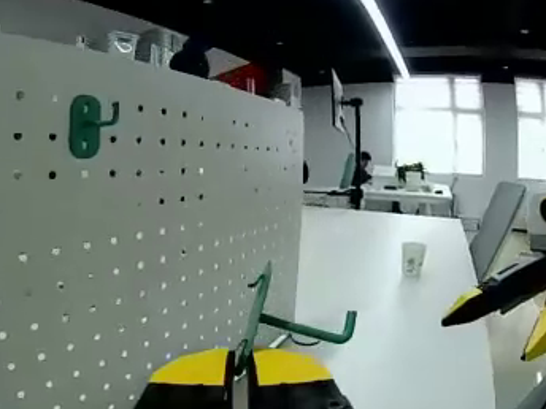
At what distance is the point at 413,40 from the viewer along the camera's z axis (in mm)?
4109

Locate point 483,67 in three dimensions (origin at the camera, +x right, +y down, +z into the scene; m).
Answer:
(3.730, -2.288, 4.637)

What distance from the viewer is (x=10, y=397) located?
15.2cm

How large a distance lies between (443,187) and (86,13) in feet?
14.027

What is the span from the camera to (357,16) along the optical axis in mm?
3502

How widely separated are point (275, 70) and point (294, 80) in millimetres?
432

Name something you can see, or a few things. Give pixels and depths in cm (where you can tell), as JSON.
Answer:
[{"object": "pegboard", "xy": [7, 279], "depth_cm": 15.8}, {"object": "green hook", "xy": [278, 321]}]

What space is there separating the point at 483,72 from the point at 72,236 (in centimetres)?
644.6

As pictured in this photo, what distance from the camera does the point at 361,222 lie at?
1.629 meters

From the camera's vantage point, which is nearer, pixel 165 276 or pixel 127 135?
pixel 127 135

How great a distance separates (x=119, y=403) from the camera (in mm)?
243

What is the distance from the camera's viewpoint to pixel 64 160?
192 mm

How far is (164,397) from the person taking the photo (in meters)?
0.072

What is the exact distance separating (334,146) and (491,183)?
9.466ft

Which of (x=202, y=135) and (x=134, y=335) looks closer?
(x=134, y=335)

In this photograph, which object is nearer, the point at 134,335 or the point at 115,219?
the point at 115,219

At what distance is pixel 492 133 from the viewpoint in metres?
4.846

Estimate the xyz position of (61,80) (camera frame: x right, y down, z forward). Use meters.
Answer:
(-0.139, -0.083, 0.179)
